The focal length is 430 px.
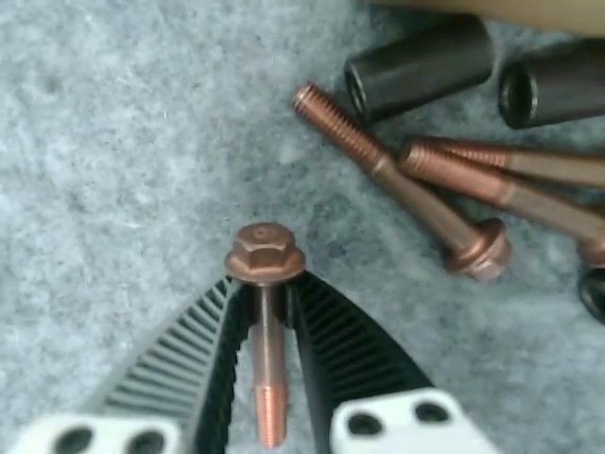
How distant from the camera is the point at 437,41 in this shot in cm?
11.6

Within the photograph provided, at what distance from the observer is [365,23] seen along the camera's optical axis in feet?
0.414

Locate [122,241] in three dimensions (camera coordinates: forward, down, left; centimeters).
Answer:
(13.7, 0.3, 5.8)

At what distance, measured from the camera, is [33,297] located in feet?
0.459

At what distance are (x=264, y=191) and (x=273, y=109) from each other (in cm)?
2.5

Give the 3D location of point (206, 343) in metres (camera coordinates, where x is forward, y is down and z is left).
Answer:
(0.097, 0.026, 0.022)

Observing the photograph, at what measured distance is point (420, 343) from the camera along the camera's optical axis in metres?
0.139

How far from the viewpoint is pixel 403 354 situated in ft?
0.305

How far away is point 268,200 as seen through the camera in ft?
0.444

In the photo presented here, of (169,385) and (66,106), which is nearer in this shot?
(169,385)

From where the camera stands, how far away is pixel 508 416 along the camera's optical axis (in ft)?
0.467

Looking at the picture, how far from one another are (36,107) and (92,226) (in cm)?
4.0

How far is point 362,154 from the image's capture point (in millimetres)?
126

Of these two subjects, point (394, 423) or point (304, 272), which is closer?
point (394, 423)

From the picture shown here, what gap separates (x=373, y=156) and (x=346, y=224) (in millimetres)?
23

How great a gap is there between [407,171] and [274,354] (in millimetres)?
66

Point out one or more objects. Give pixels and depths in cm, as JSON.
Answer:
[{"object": "grey felt-like table cover", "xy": [113, 142], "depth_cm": 13.3}, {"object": "copper-coloured hex-head bolt", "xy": [267, 340], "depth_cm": 12.4}]
